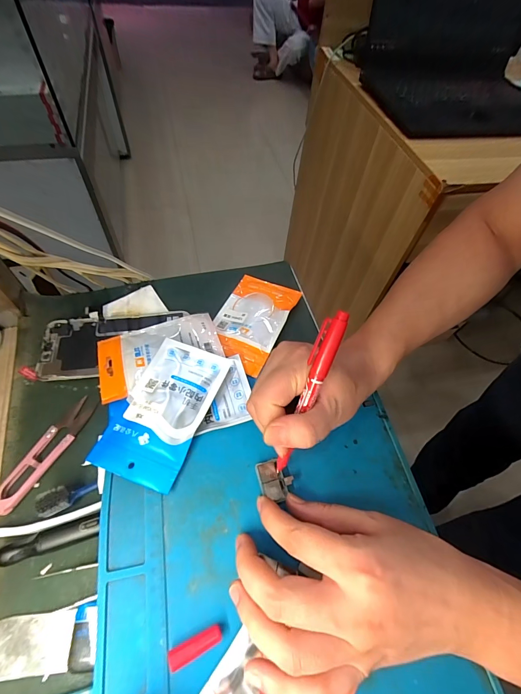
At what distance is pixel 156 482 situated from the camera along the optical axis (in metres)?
0.238

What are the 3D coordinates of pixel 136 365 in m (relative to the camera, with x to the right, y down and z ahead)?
(-0.116, 0.017, 0.298)

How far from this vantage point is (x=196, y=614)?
0.687 feet

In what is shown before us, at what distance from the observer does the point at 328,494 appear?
0.826 feet

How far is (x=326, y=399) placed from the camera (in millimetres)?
231

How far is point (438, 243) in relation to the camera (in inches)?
12.81

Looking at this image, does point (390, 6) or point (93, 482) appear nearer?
point (93, 482)

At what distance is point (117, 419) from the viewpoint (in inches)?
10.38

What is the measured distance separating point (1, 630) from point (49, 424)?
13.7 cm

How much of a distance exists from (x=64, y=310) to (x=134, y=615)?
0.279 meters

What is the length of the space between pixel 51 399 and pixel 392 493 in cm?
31.0

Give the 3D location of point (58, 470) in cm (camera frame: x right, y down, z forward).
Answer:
(-16.5, 10.0, 25.8)

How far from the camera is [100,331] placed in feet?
1.078

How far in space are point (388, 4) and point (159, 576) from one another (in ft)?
3.052

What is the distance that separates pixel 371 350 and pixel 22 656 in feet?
1.058

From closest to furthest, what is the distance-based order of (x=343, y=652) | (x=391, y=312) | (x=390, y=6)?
(x=343, y=652), (x=391, y=312), (x=390, y=6)

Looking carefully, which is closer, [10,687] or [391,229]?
[10,687]

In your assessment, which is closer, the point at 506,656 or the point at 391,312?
the point at 506,656

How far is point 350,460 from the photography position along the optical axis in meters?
0.272

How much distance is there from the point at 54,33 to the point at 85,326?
101.9cm

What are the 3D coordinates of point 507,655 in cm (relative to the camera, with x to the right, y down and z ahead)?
(14.0, 17.5, 18.0)

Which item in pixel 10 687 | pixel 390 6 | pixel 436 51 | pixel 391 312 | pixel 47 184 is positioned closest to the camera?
pixel 10 687

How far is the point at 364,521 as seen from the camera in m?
0.217
